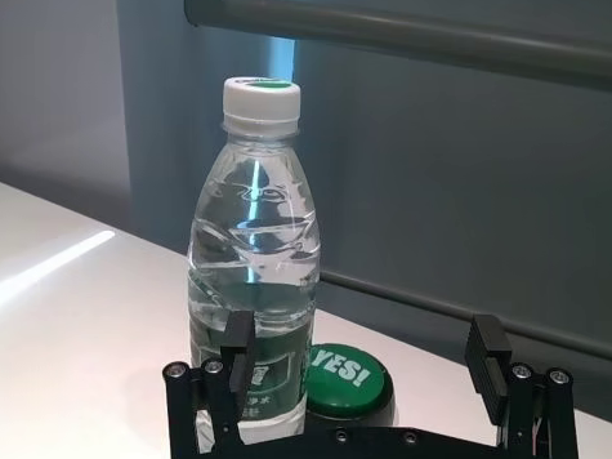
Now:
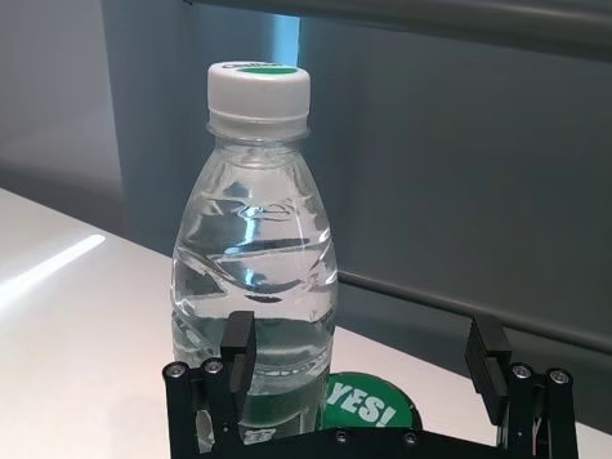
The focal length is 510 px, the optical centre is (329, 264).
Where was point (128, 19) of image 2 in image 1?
[140, 38]
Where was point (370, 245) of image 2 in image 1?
[359, 253]
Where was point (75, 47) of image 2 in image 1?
[92, 62]
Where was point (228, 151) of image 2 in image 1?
[237, 145]
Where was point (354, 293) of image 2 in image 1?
[344, 299]
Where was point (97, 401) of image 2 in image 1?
[109, 372]
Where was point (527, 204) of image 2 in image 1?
[506, 216]
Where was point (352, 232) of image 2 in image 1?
[342, 241]
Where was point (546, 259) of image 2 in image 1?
[524, 268]
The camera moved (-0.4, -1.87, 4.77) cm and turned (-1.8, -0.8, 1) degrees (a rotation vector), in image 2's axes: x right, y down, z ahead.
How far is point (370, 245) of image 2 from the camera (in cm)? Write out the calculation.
In image 1: (359, 253)
Lens distortion: small
Without the rotation = (359, 253) rotated by (1.8, 0.8, -1) degrees = (366, 236)
Shift in y = 236 − 245 = -9 px, too small to triangulate
Depth ≈ 93.5 cm
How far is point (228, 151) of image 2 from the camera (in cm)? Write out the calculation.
In image 1: (237, 145)
Lens distortion: small
Without the rotation = (237, 145) rotated by (1.8, 0.8, -1) degrees = (241, 130)
Shift in y = 130 − 151 = -21 px
Pixels from centre = 130 − 264 = -134 px
Depth = (focal length × move down − pixels from centre × move ahead) ÷ shift = (510 × (-1.87) − (-134) × 4.77) ÷ (-21) = (-953.7 − (-639.18)) ÷ (-21) = -314.52 ÷ (-21) = 15.0 cm
